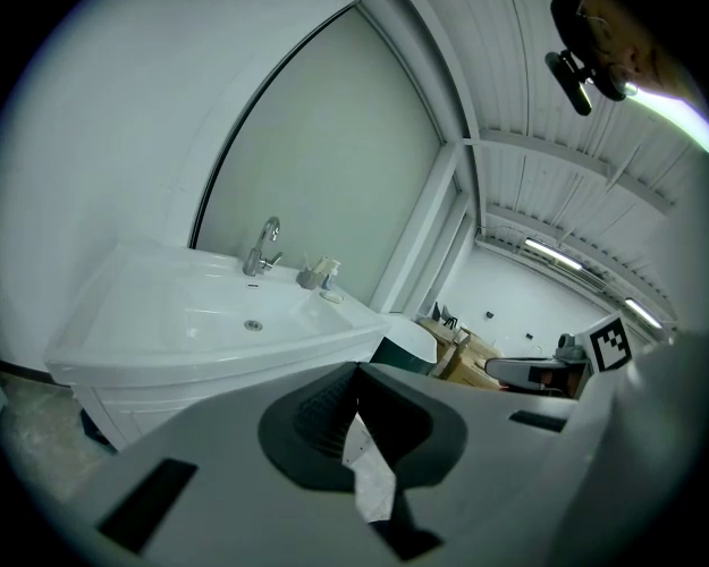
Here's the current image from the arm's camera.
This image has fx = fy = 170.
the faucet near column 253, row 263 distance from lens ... 63.3 cm
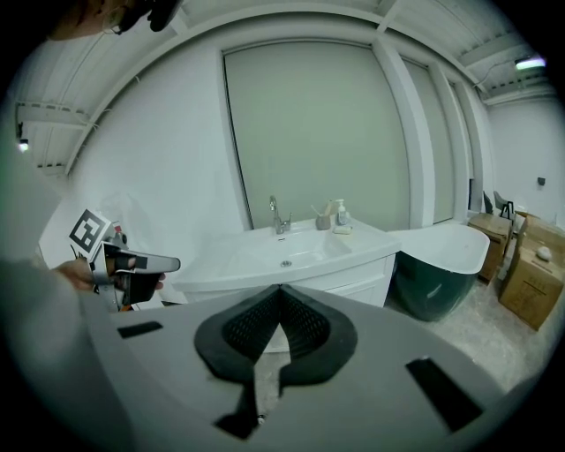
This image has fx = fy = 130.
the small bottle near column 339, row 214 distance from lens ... 81.7 cm
